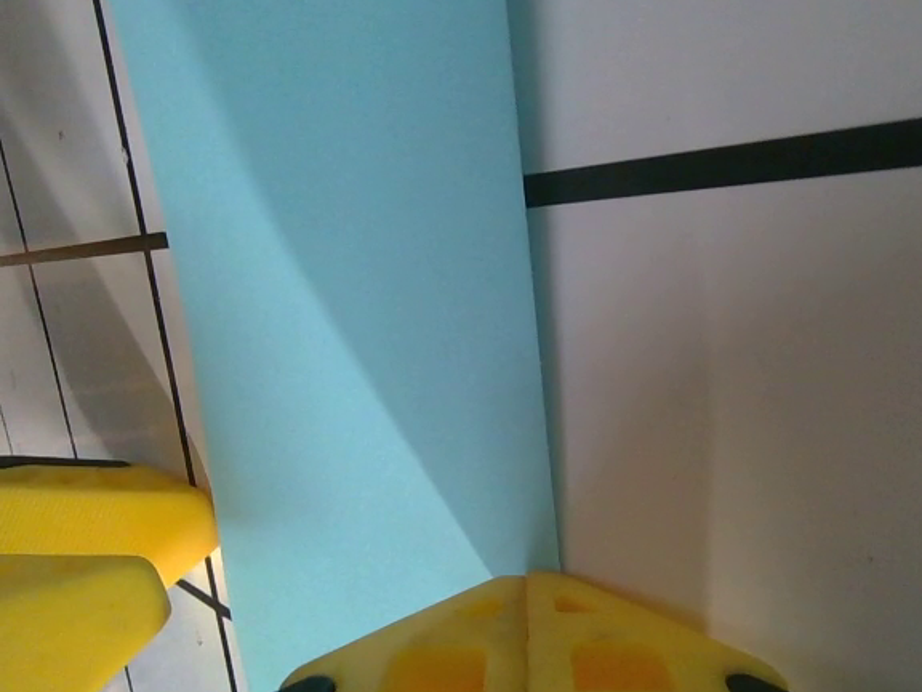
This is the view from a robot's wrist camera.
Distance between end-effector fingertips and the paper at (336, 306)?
It measures 5.8cm.
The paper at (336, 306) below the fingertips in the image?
No.
